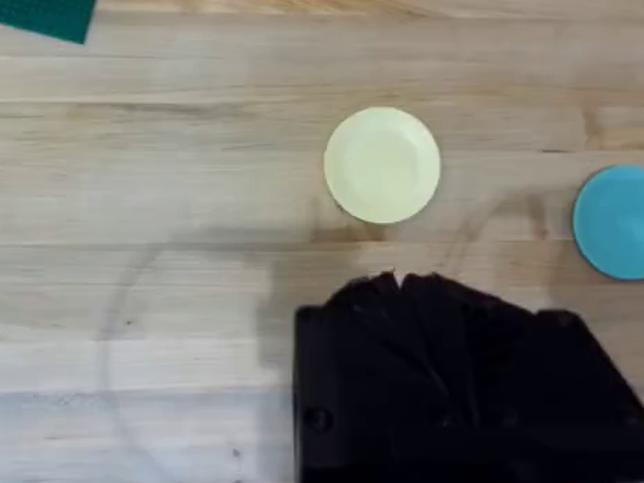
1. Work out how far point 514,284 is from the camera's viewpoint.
51.9 cm
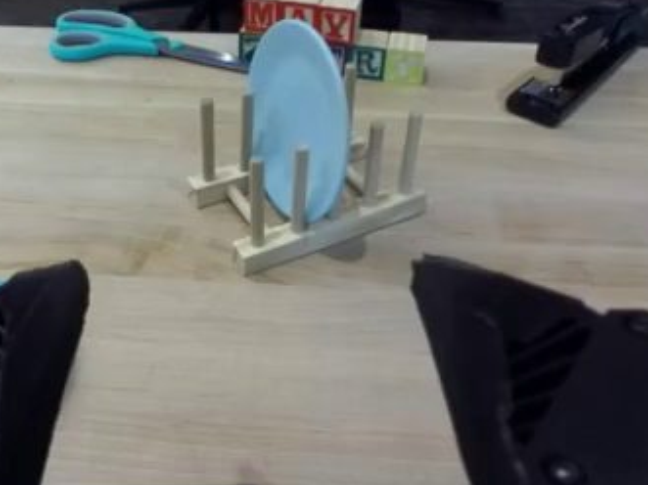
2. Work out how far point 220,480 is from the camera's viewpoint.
30.9 cm
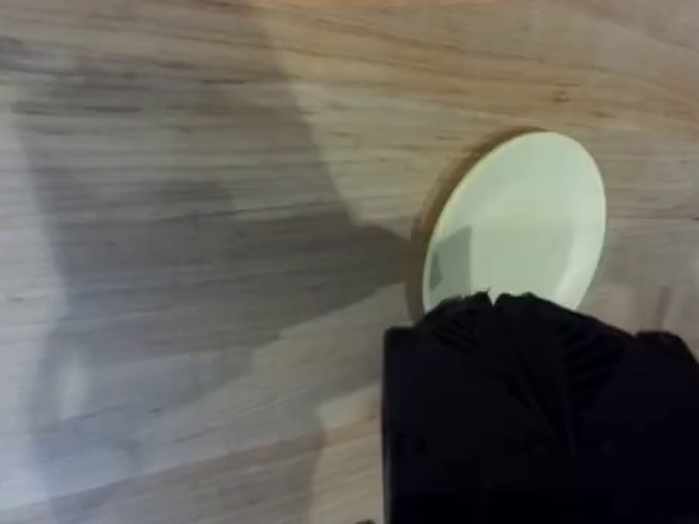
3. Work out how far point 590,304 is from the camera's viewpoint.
29.7 cm
